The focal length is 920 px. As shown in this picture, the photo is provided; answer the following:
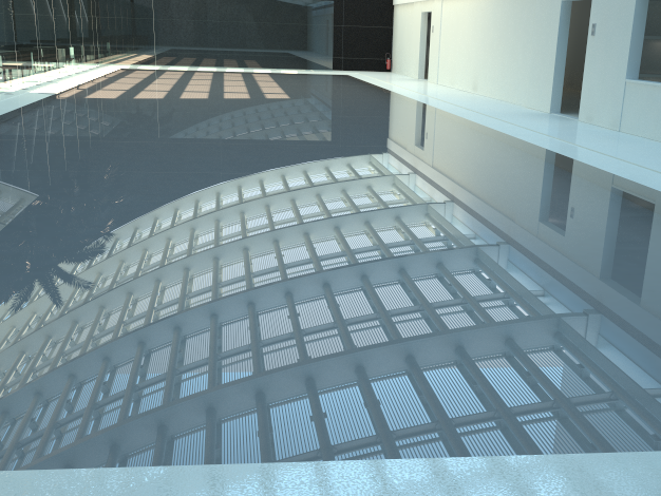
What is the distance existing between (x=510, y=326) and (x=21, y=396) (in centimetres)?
267

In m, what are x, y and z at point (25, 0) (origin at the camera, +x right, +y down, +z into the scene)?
(-7.57, -6.05, 24.53)

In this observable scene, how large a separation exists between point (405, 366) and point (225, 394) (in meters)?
0.94

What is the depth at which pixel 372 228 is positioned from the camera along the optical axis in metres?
7.90

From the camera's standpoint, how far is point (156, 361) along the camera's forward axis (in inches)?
178

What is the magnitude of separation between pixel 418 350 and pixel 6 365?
2033 millimetres

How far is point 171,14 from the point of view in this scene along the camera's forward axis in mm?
38074

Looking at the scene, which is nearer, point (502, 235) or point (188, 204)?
point (502, 235)

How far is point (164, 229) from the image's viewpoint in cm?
763

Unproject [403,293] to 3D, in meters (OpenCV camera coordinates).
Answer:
(0.47, 0.29, 5.87)

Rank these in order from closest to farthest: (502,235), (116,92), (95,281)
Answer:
(95,281), (502,235), (116,92)

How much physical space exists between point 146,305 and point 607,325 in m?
2.70

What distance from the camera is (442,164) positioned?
12.1m

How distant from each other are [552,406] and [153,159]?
849cm

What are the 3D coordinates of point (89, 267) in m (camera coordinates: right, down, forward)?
(-1.63, 0.14, 6.33)

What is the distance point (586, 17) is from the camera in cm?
3023

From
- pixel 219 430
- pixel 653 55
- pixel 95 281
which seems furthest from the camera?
pixel 653 55

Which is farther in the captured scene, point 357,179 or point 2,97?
point 2,97

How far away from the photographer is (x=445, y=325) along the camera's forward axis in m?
5.21

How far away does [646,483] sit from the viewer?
10.7 feet

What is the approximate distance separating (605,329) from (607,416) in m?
1.34

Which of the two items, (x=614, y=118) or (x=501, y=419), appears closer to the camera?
(x=501, y=419)

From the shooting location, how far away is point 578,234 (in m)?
7.87
